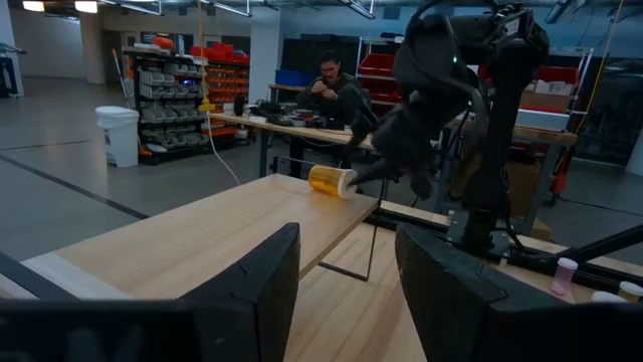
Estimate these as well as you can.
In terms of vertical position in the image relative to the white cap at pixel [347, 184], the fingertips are further down.
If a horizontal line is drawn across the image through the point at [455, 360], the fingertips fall above it.
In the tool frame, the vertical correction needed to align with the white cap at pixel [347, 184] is 0.11 metres down.
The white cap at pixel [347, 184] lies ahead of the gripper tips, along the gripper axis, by 0.37 metres.
